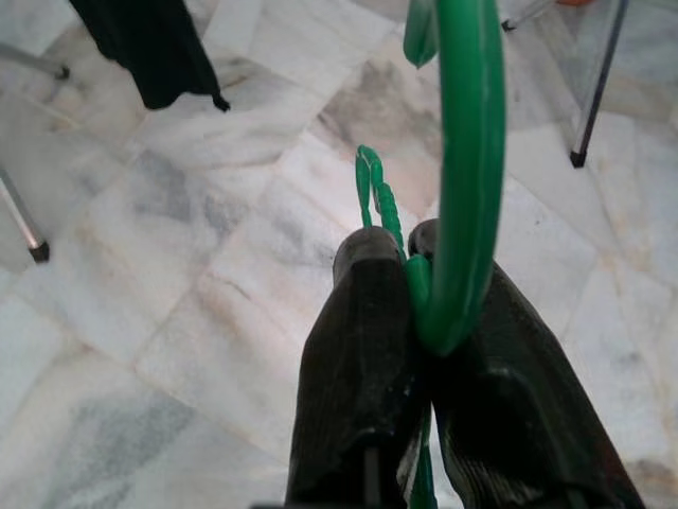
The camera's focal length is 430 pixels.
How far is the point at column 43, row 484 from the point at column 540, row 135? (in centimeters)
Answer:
110.3
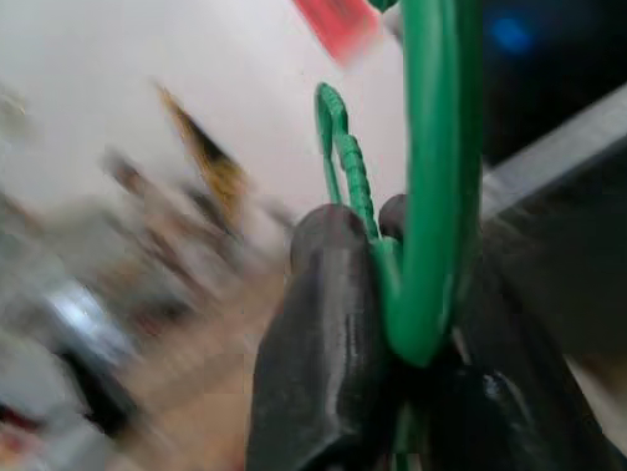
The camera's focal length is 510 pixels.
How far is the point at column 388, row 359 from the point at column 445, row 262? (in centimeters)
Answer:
1.4
